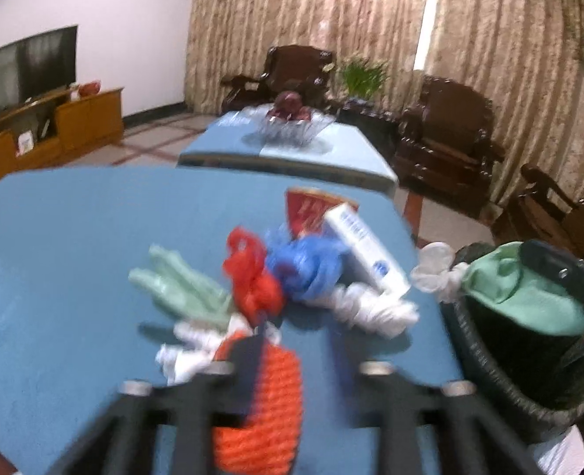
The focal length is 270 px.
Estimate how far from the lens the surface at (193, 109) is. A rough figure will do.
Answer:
about 3.5 m
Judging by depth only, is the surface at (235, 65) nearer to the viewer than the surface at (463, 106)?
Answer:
no
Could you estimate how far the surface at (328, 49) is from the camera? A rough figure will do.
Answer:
about 2.3 m
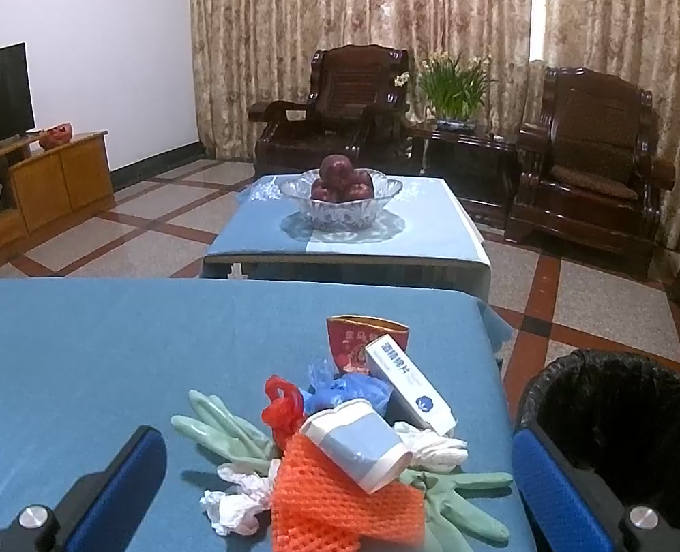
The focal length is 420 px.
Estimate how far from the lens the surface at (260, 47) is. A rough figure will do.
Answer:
about 3.2 m
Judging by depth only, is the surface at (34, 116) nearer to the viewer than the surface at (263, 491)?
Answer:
no
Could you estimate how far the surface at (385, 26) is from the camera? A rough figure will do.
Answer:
about 2.6 m
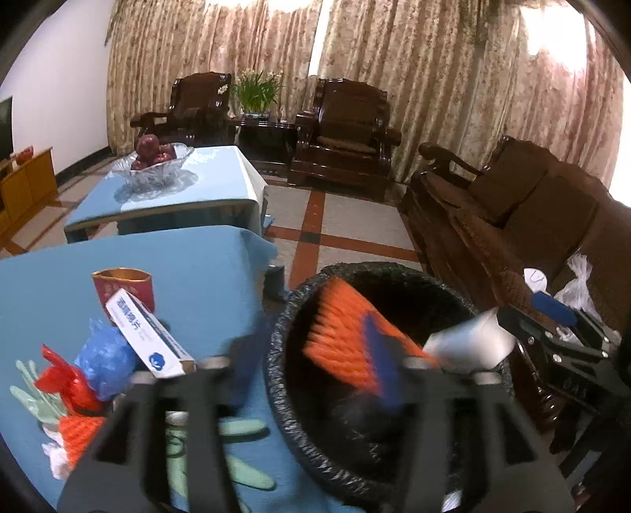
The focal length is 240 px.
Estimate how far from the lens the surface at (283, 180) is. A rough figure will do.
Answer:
about 2.0 m
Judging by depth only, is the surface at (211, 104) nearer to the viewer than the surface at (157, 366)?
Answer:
no
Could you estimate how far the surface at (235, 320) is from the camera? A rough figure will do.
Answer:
about 0.3 m
